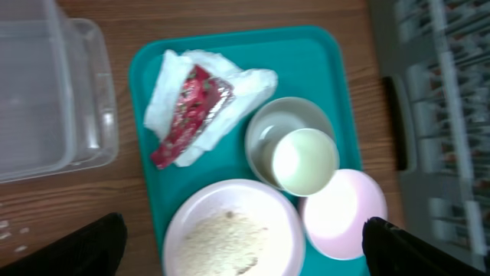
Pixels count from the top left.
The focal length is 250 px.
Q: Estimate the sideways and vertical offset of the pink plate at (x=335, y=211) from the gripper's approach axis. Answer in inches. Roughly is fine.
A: The gripper should go 5 in right and 7 in down.
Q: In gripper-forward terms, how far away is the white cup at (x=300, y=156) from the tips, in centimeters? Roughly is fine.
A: About 18 cm along the axis.
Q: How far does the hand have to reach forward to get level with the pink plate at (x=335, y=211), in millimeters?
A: 214 mm from the fingertips.
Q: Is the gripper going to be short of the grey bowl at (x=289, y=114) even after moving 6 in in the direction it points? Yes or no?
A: Yes.
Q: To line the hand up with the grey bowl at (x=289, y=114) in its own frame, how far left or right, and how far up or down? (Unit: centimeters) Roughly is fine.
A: In the gripper's frame, pointing the fingers straight at the grey bowl at (x=289, y=114) calls for a shift of 6 cm right and 5 cm down.
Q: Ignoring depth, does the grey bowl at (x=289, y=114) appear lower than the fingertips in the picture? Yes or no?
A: No.
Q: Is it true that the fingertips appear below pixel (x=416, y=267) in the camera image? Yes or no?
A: No.
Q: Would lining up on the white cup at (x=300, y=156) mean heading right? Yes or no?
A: Yes.
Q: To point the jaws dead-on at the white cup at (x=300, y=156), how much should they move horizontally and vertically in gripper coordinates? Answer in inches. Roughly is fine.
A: To center the white cup at (x=300, y=156) on the tool axis, the gripper moves 2 in right and 3 in down.
